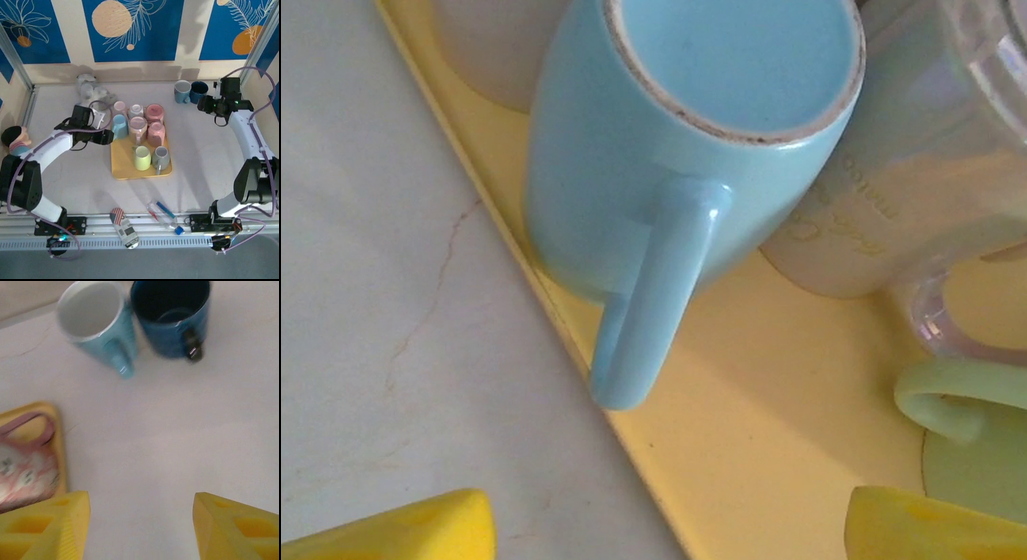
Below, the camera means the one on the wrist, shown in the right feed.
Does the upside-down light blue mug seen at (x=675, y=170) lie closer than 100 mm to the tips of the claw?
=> yes
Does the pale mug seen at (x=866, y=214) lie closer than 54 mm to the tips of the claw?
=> no
